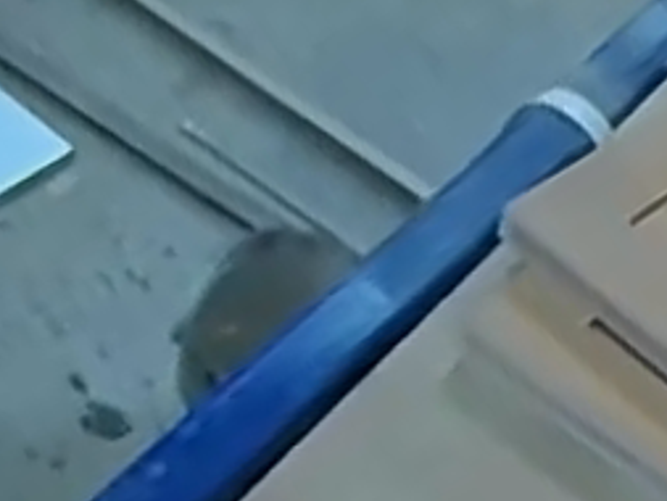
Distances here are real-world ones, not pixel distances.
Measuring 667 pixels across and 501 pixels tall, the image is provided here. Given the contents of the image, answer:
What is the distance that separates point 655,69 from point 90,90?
887 mm

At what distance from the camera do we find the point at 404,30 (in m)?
1.861

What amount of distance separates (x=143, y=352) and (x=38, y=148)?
0.279m

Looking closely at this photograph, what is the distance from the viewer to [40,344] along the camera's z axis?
146.9 centimetres

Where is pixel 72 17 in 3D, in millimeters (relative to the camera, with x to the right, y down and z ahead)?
(-299, -268, 1791)

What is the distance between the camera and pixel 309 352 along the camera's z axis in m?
0.747

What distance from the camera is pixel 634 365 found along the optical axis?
2.273 feet

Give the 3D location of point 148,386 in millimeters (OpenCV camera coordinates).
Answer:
(-172, 127, 1461)

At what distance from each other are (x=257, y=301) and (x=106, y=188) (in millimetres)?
392

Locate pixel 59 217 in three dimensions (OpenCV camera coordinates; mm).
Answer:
(-278, -33, 1579)

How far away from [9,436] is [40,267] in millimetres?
200

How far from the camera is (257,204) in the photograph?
1620 millimetres

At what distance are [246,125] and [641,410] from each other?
3.446ft

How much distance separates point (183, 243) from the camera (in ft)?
5.172

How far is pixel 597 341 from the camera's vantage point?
0.702 m

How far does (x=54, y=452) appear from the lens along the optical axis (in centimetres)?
139.9

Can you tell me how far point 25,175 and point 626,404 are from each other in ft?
3.358

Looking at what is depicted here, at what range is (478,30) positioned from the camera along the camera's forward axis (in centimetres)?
187.1
